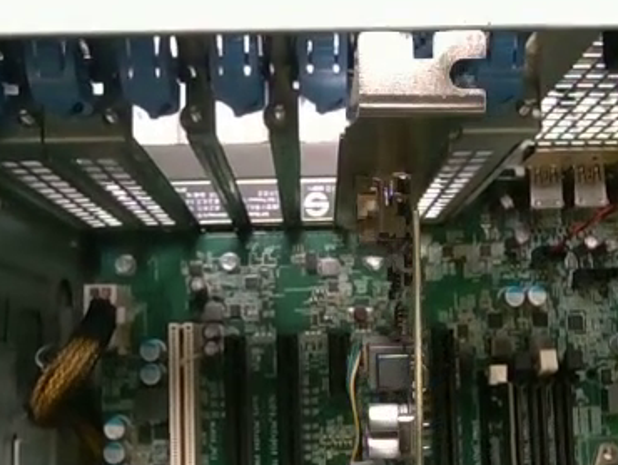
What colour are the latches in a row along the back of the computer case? The latches are blue.
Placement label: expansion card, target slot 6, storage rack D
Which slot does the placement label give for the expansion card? The label gives slot 6 for the expansion card.
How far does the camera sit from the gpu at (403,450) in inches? 5.1
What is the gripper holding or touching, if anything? Nothing visible; no gripper is in view.
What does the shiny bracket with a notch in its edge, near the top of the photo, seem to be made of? The notched bracket seems to be made of metal.
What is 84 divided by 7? 84 divided by 7 is 12.
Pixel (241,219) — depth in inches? 10.0
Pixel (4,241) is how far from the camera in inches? 8.0
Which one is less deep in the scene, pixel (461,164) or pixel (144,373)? pixel (461,164)
